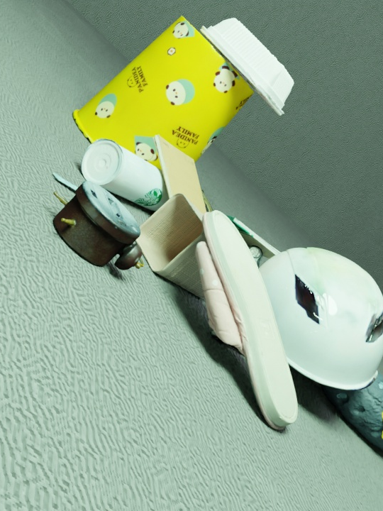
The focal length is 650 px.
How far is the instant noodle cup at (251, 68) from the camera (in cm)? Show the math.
Edges: (203, 26), (283, 112)
True span: about 20.0 cm
Span in pixels = sqrt((283 - 203)^2 + (112 - 26)^2) = 117 px
Distance from the camera = focal length * true span / span in pixels = 650 * 20.0 / 117 = 111.1 cm
